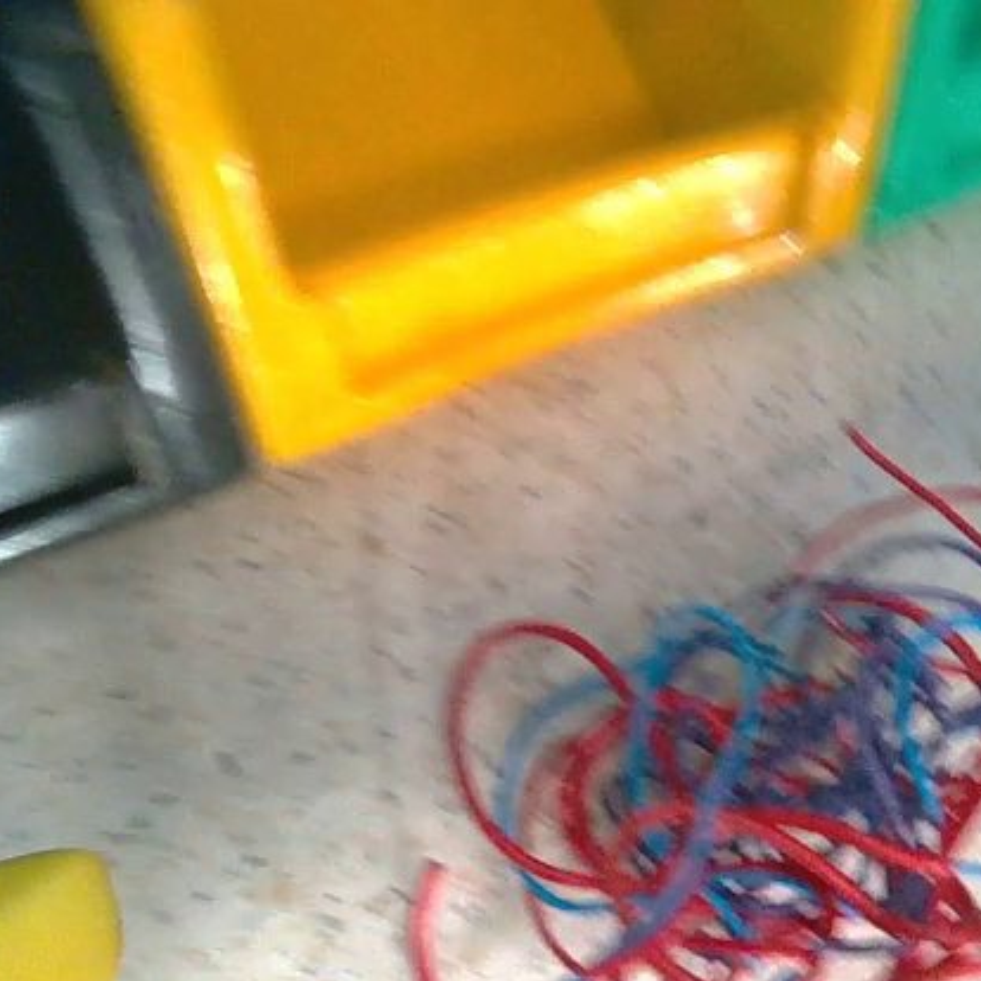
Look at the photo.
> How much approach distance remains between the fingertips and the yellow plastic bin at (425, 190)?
~129 mm
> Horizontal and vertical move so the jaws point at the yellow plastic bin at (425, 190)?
left 27 mm, up 56 mm
